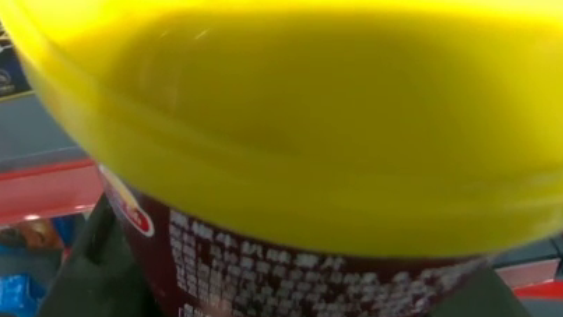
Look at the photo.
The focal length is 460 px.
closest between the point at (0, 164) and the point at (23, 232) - The point at (0, 164).
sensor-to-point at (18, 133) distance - 0.317 m.
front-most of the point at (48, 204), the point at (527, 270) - The point at (48, 204).
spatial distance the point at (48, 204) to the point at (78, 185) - 0.029 m.
